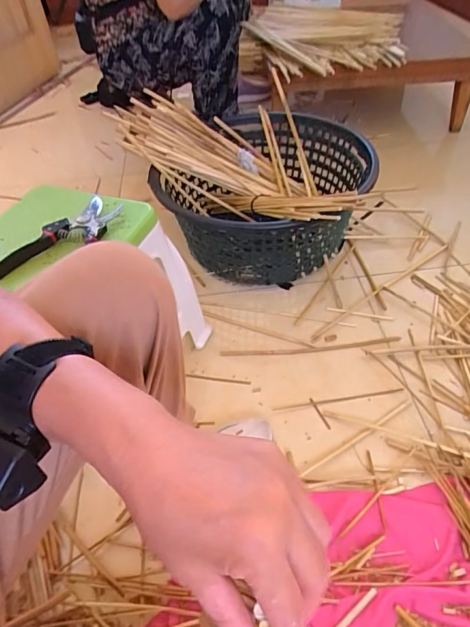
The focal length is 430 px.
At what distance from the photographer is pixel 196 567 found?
211 millimetres

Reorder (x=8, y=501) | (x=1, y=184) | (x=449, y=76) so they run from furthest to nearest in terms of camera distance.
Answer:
(x=1, y=184), (x=449, y=76), (x=8, y=501)

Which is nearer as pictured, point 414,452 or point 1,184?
point 414,452

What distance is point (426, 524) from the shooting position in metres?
0.63

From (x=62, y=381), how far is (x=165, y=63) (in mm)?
1310

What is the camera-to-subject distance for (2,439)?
0.841 ft

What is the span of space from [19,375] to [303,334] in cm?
71.8

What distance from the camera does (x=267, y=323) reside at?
0.96m

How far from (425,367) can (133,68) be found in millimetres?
1259

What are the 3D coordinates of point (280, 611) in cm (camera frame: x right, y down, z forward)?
(2.1, 13.9, 19.9)

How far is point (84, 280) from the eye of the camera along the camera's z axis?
0.34 metres

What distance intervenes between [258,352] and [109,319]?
0.58m

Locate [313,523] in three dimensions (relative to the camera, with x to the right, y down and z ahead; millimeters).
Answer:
(43, 114, 231)

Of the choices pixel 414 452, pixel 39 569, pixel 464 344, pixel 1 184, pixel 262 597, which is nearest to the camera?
pixel 262 597

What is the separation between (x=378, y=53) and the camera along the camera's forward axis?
1380 millimetres

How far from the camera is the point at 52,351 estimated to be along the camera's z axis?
273 millimetres

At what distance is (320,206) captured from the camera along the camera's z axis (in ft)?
2.53

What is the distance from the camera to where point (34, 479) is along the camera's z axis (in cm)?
25.9

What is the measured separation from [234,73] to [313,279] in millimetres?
722

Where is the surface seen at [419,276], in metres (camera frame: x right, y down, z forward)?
(0.438, -0.088, 1.012)

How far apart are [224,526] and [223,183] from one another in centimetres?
98.0

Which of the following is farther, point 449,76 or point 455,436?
point 449,76

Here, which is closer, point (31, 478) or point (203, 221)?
point (31, 478)
